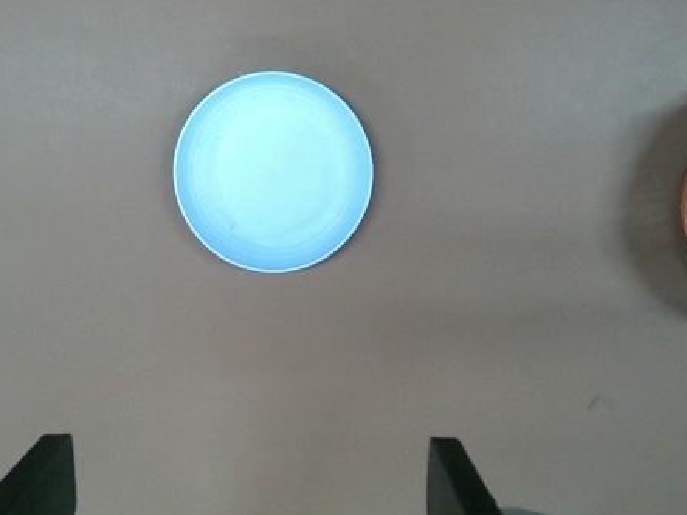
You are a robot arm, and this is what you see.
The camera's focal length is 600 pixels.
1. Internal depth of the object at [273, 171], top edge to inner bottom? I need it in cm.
1.3
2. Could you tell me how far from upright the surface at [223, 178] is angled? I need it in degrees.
87
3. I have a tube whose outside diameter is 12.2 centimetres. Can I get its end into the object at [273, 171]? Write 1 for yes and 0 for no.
1
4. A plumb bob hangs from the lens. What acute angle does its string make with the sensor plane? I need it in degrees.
79
